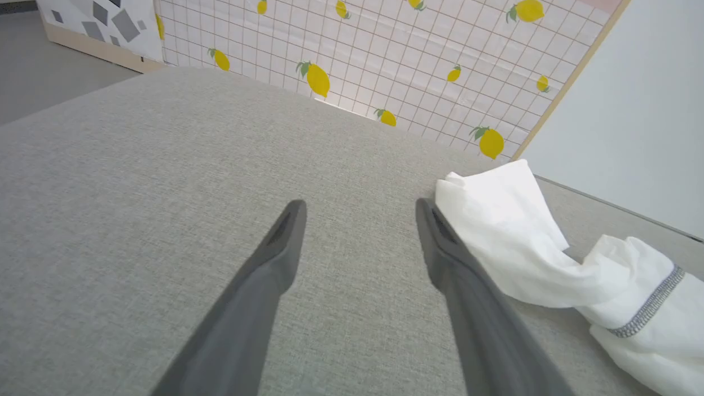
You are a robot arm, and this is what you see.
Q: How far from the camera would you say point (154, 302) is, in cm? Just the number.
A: 14.5
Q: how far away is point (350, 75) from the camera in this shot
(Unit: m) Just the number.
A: 0.832
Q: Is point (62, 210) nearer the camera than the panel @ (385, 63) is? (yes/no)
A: Yes
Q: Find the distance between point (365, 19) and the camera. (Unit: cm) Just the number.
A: 73.1
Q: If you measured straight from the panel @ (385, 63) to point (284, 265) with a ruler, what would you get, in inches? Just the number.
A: 32.6
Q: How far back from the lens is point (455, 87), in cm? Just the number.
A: 78.7
